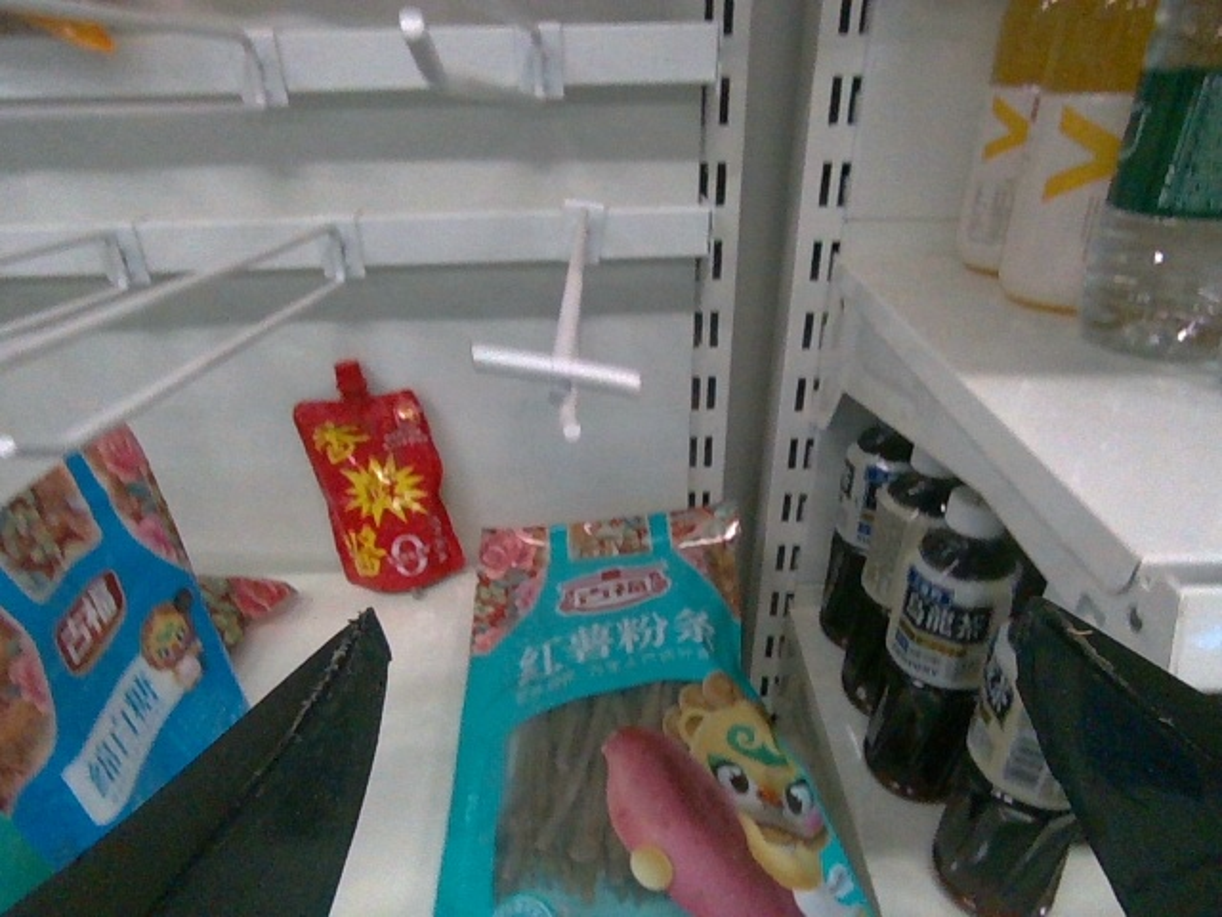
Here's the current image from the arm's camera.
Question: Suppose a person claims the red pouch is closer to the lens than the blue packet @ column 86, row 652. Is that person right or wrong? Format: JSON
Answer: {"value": "wrong"}

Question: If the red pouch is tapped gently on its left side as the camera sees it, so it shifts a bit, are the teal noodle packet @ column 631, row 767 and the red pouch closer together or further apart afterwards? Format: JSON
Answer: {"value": "closer together"}

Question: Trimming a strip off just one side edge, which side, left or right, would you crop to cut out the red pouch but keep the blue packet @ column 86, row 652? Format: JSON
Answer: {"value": "right"}

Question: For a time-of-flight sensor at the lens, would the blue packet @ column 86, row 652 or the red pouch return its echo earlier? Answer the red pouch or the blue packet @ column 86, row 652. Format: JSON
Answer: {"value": "the blue packet"}

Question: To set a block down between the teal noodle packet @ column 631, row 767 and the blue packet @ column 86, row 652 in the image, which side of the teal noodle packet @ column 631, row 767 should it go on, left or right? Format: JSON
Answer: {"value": "left"}

